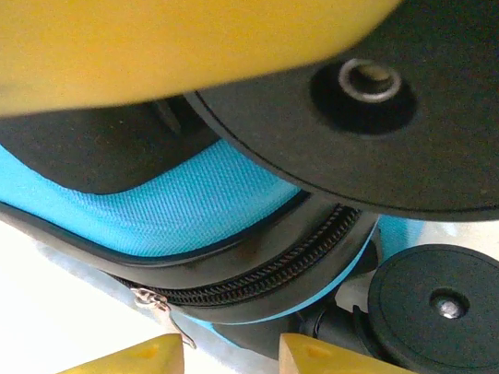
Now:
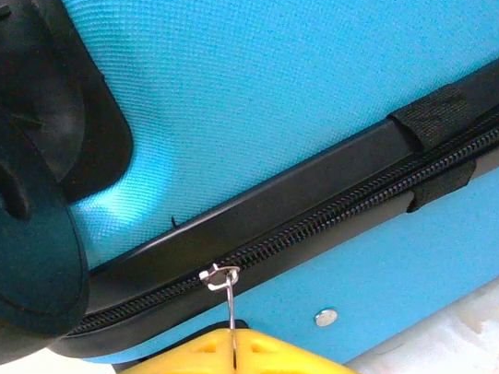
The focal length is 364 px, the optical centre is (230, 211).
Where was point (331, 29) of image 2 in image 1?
out of view
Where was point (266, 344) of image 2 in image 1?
on the gripper
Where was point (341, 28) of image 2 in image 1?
out of view
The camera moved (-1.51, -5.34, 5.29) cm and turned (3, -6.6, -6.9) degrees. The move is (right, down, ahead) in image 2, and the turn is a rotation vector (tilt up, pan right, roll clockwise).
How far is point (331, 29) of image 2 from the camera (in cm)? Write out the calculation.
Same point in image 1: out of view, so can't triangulate
Depth by eye ≈ 8.5 cm
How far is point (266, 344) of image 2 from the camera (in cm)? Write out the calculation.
Same point in image 1: it moves with the camera, so can't triangulate
Depth by eye ≈ 8.1 cm
